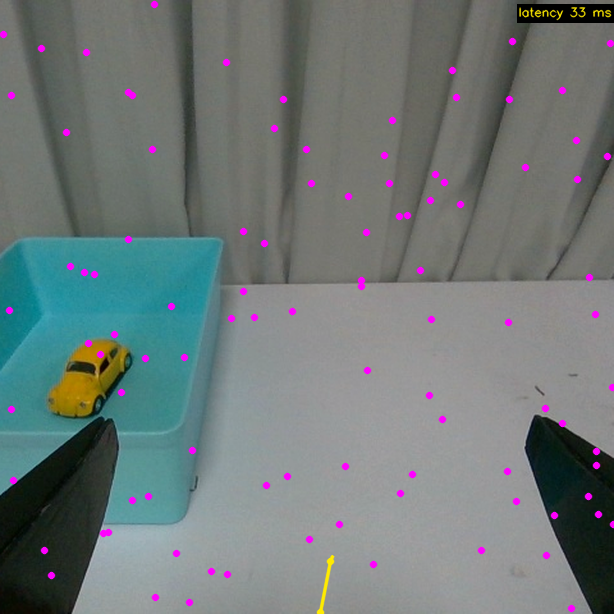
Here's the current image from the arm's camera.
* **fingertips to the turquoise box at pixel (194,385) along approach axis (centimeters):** 21.2
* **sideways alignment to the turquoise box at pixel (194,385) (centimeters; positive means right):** -6.0
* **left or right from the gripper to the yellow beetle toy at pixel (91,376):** left
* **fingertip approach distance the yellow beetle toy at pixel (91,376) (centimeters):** 28.5
